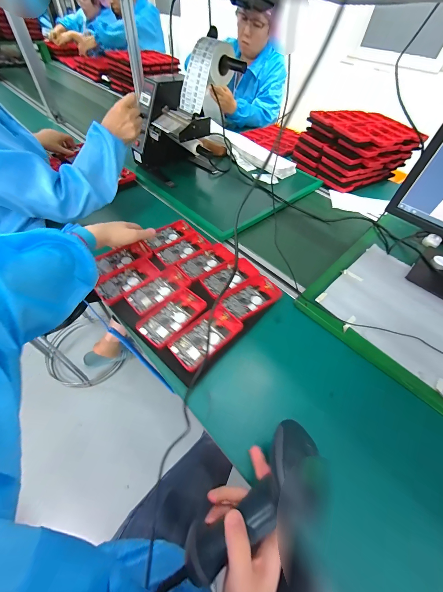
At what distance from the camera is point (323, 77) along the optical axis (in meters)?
1.872

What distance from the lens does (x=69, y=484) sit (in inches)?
32.68

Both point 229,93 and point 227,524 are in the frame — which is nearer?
point 227,524

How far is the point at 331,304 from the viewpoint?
0.465 meters

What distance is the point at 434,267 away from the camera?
1.786 ft

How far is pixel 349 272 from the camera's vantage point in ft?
1.714

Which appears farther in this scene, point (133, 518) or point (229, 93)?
point (229, 93)

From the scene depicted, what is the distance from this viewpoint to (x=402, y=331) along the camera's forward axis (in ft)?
1.407

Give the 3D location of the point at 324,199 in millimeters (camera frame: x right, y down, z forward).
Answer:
(341, -317, 760)

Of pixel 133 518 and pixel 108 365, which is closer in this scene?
pixel 133 518

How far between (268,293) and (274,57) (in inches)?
52.59

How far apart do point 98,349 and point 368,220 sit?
3.565 ft

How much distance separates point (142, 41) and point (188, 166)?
5.614 ft

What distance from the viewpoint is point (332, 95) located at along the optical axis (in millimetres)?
1817

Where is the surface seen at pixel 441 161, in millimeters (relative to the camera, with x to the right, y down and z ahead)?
(406, -248, 426)

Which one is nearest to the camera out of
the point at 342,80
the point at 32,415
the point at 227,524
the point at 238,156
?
the point at 227,524

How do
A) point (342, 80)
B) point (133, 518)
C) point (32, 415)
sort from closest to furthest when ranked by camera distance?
point (133, 518) < point (32, 415) < point (342, 80)

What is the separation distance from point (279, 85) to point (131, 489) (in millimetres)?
1895

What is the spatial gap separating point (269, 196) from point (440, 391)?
0.654 m

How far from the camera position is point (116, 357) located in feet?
3.522

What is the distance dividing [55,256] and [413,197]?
679 mm

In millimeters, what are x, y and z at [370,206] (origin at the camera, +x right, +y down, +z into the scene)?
(480, -289, 742)

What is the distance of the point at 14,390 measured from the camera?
252 mm
